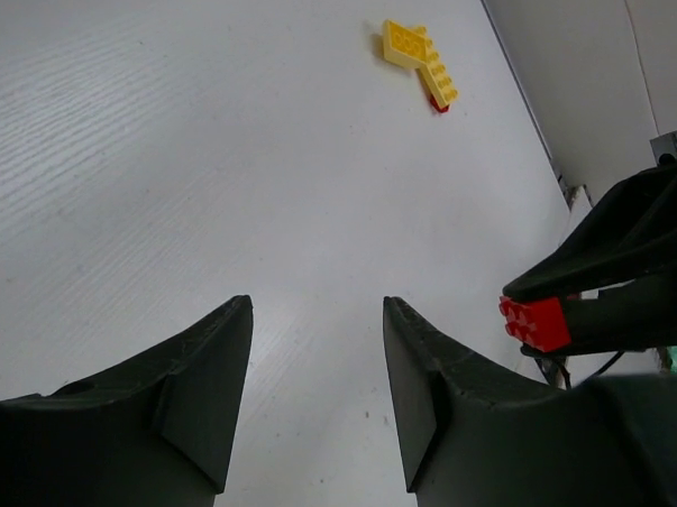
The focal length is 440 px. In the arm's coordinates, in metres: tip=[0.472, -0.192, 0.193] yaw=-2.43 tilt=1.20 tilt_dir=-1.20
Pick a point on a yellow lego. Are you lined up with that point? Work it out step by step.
Yellow lego: at (404, 46)
Where the gripper would land if lowered vertically: (146, 321)
Offset right in the picture ≈ 0.234 m
Offset up in the picture ≈ 0.291 m
Picture right, in the arm's axes = (cos(yaw), sin(yaw)) = (cos(-2.43), sin(-2.43)) = (-0.757, -0.653)
Picture up, in the arm's axes = (-sin(yaw), cos(yaw)) = (0.653, -0.757)
Move = offset right * picture right + offset up * picture up = 0.234 * (-0.757, -0.653) + 0.291 * (0.653, -0.757) = (0.013, -0.373) m
New position = tip + move = (0.472, -0.192) + (0.013, -0.373) = (0.485, -0.565) m
Length of the move = sqrt(0.013^2 + (-0.373)^2) = 0.373 m
Lined up (within 0.02 m)? 0.373 >= 0.02, so no
